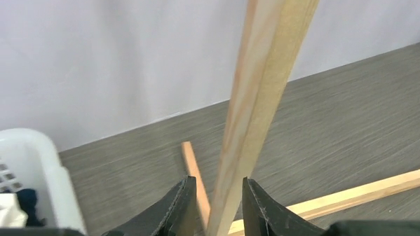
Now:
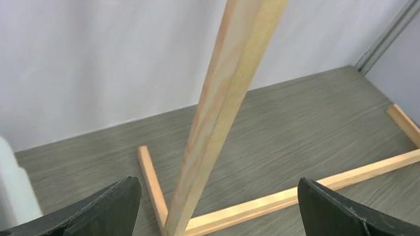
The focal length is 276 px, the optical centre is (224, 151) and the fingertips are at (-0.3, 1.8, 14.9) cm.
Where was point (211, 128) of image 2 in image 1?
[245, 127]
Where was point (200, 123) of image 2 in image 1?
[234, 121]
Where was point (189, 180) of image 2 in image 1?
[228, 182]
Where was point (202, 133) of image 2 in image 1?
[236, 132]
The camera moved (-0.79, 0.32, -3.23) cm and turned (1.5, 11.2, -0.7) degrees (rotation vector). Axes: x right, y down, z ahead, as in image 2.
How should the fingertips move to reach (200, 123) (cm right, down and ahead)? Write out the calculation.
Same point in image 1: (234, 121)
Lens distortion: small
Without the rotation = (234, 121) rotated by (-1.5, -11.2, 0.7) degrees = (180, 128)
Disparity in x = 180 − 200 = -20 px
Pixels from centre = 180 − 224 = -44 px
Depth = (focal length × move right − pixels from centre × move ahead) ÷ disparity = (276 × (-0.79) − (-44) × (-3.23)) ÷ (-20) = (-218.04 − 142.12) ÷ (-20) = -360.16 ÷ (-20) = 18.0 cm
Right of the camera = (x − centre x) × depth ÷ focal length = (200 − 224) × 18.0 ÷ 276 = -1.6 cm
Down from the camera = (y − centre y) × depth ÷ focal length = (123 − 151) × 18.0 ÷ 276 = -1.8 cm
From the fingertips = (right, down, depth) − fingertips = (-1.6, -1.8, 18.0) − (-0.3, 1.8, 14.9) = (-1.3, -3.6, 3.1) cm
Between the fingers? no
